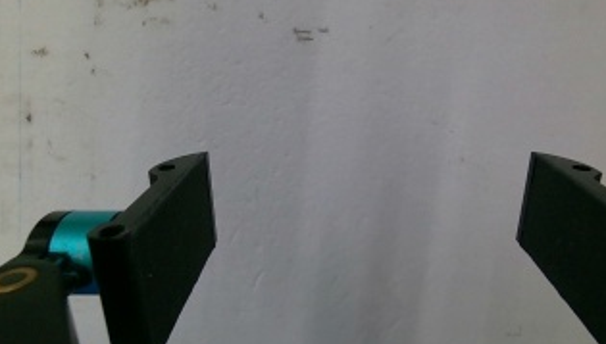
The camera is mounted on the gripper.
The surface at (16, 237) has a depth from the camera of 21 cm.
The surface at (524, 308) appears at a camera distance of 18 cm.
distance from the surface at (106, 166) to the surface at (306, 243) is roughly 10 cm
